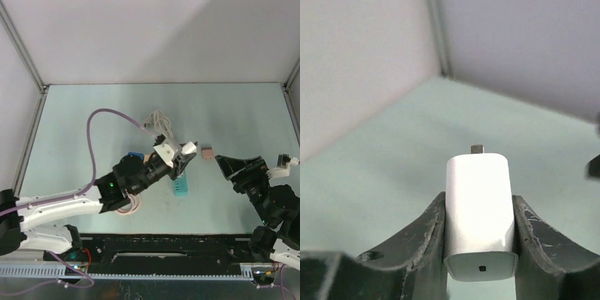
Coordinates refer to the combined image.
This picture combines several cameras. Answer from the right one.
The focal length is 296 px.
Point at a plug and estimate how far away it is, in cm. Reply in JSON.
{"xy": [480, 206], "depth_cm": 11.4}
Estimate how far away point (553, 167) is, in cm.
56.2
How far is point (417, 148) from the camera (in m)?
0.634
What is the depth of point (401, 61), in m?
0.756
